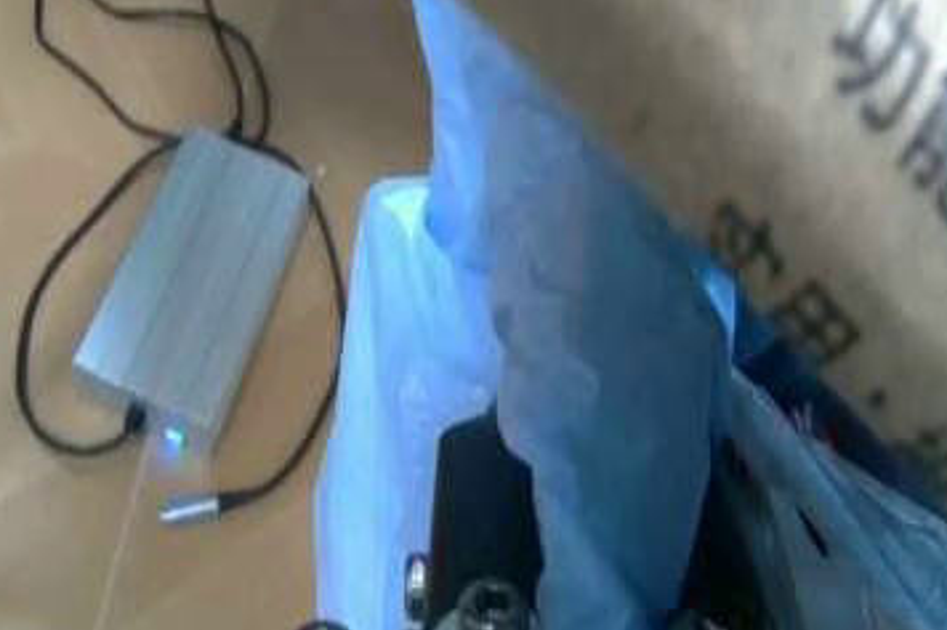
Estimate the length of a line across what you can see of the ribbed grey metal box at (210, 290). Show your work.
True size ≈ 13.8 cm
Endpoints: (128, 252), (265, 317)
Apparent size = √((265 - 128)² + (317 - 252)²) = 152 px
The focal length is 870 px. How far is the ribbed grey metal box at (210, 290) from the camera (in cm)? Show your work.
Depth = focal length × true size / apparent size = 870 × 13.8 / 152 = 79.0 cm
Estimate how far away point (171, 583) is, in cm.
76.2
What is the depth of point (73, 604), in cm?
73.7
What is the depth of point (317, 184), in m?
0.965
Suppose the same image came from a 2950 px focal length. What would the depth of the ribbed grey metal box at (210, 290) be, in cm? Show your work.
Depth = focal length × true size / apparent size = 2950 × 13.8 / 152 = 267.8 cm
